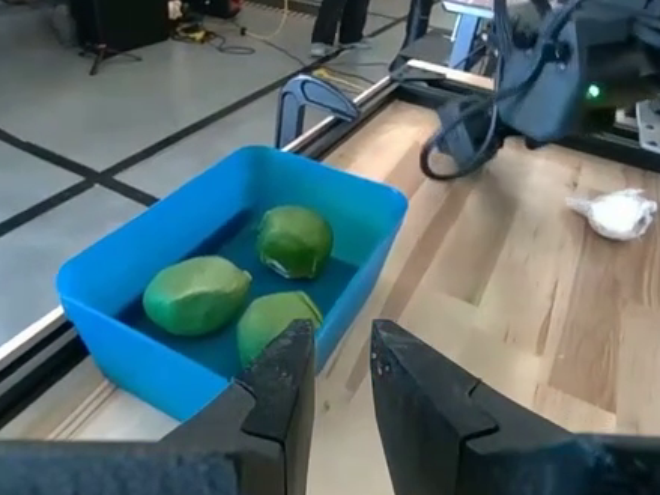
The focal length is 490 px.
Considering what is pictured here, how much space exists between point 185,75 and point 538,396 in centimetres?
316.1

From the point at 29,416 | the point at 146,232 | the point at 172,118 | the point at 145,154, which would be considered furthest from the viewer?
the point at 172,118

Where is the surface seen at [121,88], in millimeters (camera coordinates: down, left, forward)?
(-924, 1214, 2768)

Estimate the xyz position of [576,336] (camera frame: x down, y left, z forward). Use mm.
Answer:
(59, -163, 331)

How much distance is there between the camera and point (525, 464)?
0.151 ft

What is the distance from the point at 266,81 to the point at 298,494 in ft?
10.637

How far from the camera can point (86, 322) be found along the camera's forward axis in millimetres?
216

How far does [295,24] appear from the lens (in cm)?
413.5

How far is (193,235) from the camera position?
12.51 inches

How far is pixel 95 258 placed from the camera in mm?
243

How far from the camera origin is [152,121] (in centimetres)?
247.7

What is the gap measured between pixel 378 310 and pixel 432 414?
0.856ft

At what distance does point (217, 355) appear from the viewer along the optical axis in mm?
276

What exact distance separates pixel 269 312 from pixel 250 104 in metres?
2.702

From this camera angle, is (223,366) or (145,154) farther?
(145,154)

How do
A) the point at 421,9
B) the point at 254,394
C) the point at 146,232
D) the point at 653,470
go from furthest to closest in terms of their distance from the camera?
the point at 421,9 → the point at 146,232 → the point at 254,394 → the point at 653,470

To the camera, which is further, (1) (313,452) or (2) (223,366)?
(2) (223,366)

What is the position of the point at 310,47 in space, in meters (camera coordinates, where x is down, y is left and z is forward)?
(-1.494, 0.153, 3.670)

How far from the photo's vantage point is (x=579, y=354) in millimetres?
317

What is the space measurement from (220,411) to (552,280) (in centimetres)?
36.2

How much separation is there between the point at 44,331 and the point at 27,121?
254.1 centimetres

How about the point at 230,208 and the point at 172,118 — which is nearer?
the point at 230,208

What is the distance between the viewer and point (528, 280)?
373 mm
